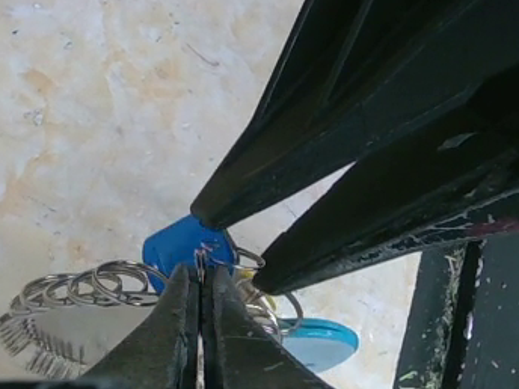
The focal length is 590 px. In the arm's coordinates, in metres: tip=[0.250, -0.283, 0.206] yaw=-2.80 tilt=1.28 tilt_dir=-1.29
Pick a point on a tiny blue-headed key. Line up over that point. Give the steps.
Tiny blue-headed key: at (174, 246)
Going straight down, the gripper lands at: (136, 374)
Gap right in the picture ≈ -0.007 m, ignoring height (the point only appears right of the landing spot because of the viewpoint)
Gap up in the picture ≈ 0.012 m
Picture right, in the arm's axes = (cos(yaw), sin(yaw)) = (cos(-2.80), sin(-2.80)) = (-0.942, -0.335)
Picture up, in the arm's axes = (-sin(yaw), cos(yaw)) = (0.335, -0.942)
Move = gap right × picture right + gap up × picture up = -0.007 × (-0.942, -0.335) + 0.012 × (0.335, -0.942) = (0.011, -0.009) m
Goal = tip + move = (0.250, -0.283) + (0.011, -0.009) = (0.261, -0.292) m
Distance to move = √(0.011² + (-0.009)²) = 0.014 m
Lined up before moving (within 0.02 m)? 0.014 < 0.02, so yes
